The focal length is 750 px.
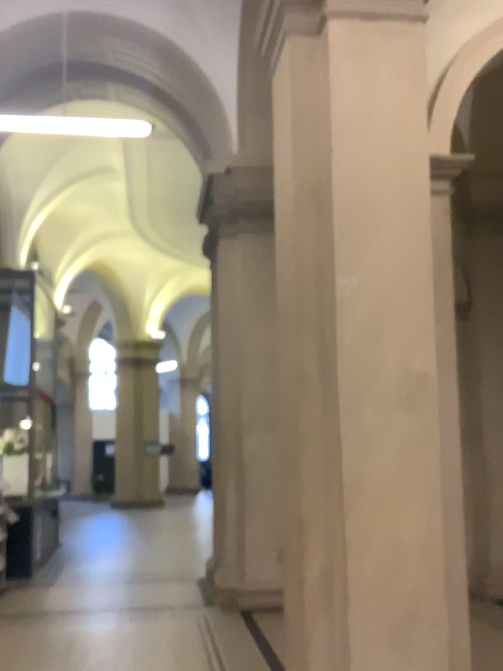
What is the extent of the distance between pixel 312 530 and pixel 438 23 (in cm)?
300

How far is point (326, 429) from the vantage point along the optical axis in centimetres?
393

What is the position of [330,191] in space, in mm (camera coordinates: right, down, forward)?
(418, -765, 4035)

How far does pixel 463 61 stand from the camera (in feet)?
14.5

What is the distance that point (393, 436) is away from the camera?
391 centimetres

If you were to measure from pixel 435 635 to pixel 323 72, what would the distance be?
10.0 ft

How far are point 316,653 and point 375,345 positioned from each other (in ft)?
5.40

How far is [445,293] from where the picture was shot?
4195 mm

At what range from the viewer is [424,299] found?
407cm

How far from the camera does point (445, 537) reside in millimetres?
4031

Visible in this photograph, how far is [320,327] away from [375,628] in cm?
157

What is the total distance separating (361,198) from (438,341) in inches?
34.6

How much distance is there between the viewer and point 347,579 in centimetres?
378

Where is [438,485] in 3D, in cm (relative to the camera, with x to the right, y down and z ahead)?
(100, 80, 402)

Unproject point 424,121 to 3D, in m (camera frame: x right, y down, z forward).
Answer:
(0.96, -1.19, 4.26)

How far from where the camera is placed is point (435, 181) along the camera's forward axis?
419 cm

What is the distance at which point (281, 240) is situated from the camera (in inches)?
178
